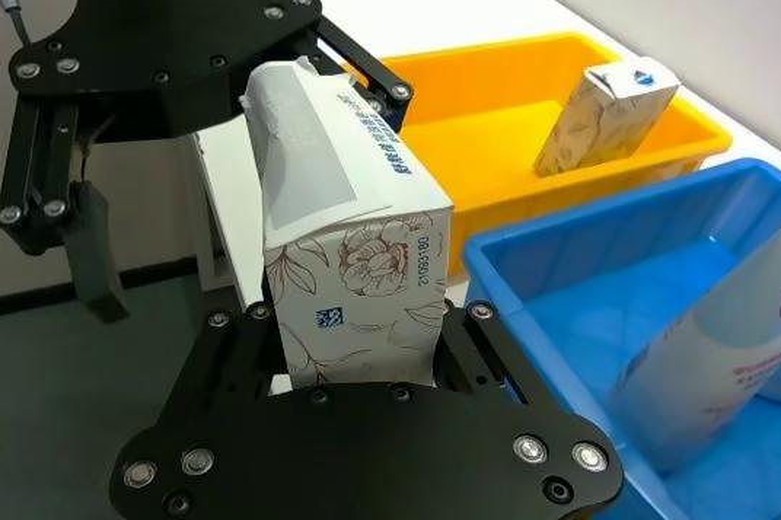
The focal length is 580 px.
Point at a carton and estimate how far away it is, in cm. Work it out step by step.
Location: (356, 213)
Endpoints: (263, 235), (451, 209)
Apparent size = sqrt((451 - 263)^2 + (235 - 209)^2) = 190 px
Real size ≈ 4.0 cm
Depth = focal length * real size / apparent size = 580 * 4.0 / 190 = 12.2 cm
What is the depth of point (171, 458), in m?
0.111
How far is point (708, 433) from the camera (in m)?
0.267
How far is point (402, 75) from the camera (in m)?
0.486
